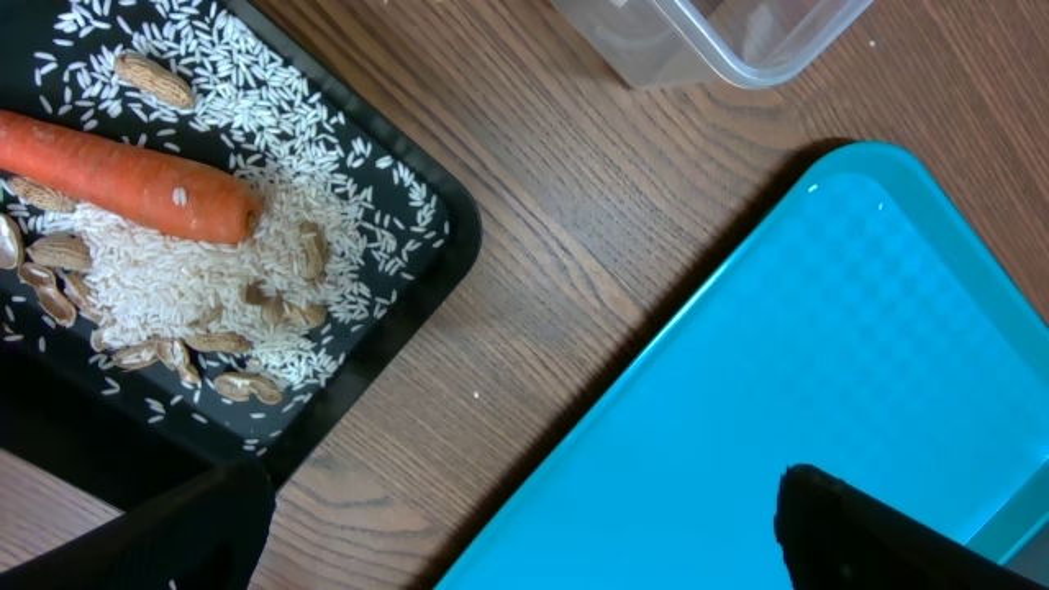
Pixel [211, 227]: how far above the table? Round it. 3 centimetres
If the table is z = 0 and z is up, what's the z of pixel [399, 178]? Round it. 0 centimetres
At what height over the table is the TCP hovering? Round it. 17 centimetres
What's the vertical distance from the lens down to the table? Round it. 25 centimetres
